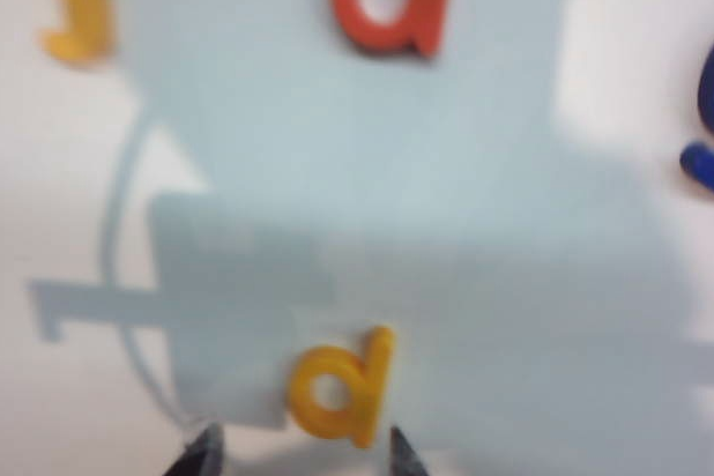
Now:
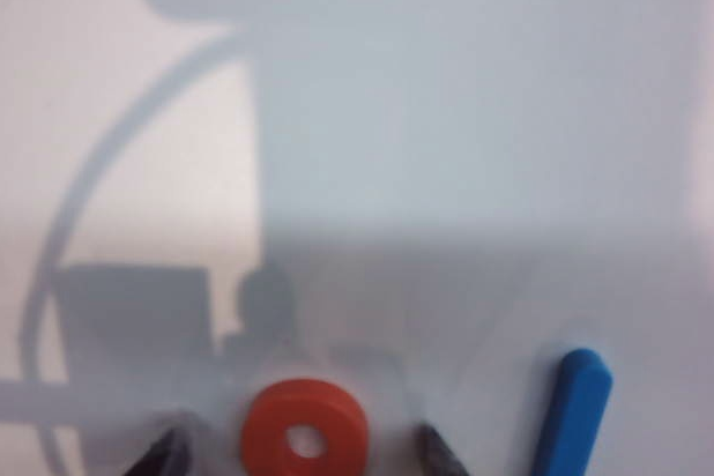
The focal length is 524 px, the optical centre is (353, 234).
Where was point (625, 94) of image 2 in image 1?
out of view
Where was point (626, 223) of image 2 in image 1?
out of view
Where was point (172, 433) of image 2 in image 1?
on the gripper
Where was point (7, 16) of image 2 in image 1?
out of view
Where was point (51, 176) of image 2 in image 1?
out of view
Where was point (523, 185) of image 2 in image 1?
out of view
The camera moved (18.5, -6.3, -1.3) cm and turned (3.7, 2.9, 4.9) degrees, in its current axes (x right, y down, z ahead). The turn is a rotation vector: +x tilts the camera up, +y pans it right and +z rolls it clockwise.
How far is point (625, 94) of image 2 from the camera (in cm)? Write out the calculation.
In image 1: out of view, so can't triangulate
Depth by eye ≈ 8.2 cm
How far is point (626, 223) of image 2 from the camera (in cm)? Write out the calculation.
In image 1: out of view, so can't triangulate
Depth by eye ≈ 8.8 cm
